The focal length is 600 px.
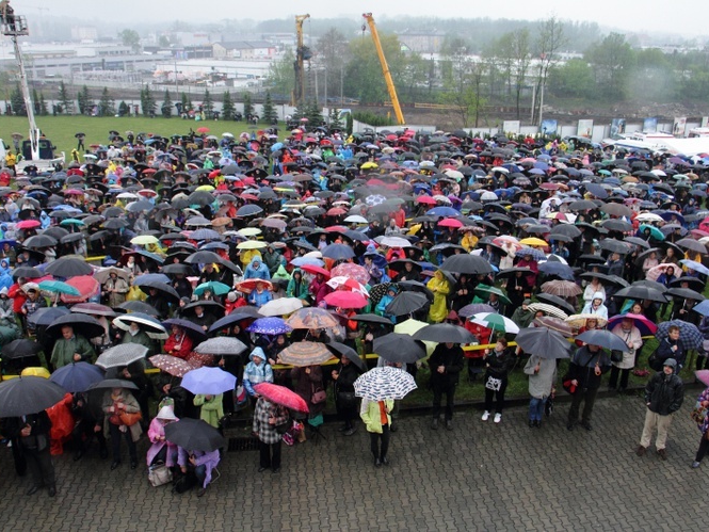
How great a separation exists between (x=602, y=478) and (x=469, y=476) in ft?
5.02

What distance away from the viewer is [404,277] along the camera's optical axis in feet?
31.4

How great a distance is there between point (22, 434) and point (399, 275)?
5678 millimetres

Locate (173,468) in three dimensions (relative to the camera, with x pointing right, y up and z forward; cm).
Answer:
(-197, -220, 661)

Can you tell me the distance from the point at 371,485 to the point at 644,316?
172 inches

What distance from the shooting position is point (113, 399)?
21.8 feet

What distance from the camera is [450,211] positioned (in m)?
12.9

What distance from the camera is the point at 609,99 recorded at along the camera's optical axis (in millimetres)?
78657

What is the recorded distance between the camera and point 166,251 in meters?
11.3

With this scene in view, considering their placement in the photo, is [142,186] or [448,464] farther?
[142,186]

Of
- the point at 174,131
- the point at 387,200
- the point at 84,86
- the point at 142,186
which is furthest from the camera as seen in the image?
the point at 84,86

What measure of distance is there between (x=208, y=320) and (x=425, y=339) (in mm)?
3137

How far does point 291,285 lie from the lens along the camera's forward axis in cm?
952

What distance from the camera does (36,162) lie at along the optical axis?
88.6 ft

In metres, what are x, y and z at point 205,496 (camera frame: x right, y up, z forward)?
(-1.61, -2.49, 6.57)

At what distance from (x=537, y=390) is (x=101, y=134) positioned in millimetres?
38334

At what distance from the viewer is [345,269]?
949 centimetres

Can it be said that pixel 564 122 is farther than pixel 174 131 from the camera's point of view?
Yes

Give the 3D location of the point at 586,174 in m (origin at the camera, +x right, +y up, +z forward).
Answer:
(7.03, 2.77, 18.10)

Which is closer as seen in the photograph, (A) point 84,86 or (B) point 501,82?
(A) point 84,86

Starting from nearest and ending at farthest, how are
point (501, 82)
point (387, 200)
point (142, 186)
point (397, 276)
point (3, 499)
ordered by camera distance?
point (3, 499) → point (397, 276) → point (387, 200) → point (142, 186) → point (501, 82)

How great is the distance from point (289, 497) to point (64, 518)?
229 cm

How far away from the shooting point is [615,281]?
9.01 metres
